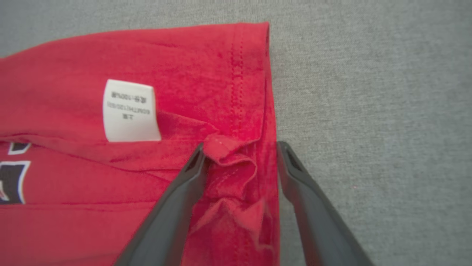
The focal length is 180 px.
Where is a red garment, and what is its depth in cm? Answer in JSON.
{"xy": [96, 180], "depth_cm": 10.5}
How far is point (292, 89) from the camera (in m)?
0.11
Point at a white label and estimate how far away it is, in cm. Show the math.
Pixel: (130, 120)
Endpoints: (102, 110), (155, 109)
Size in pixels = sqrt((155 - 102)^2 + (110 - 109)^2) = 53 px
True size: about 2.6 cm
Distance from the camera = focal length * true size / size in pixels = 180 * 2.6 / 53 = 8.8 cm
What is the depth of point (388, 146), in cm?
9.2
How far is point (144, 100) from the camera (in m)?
0.09
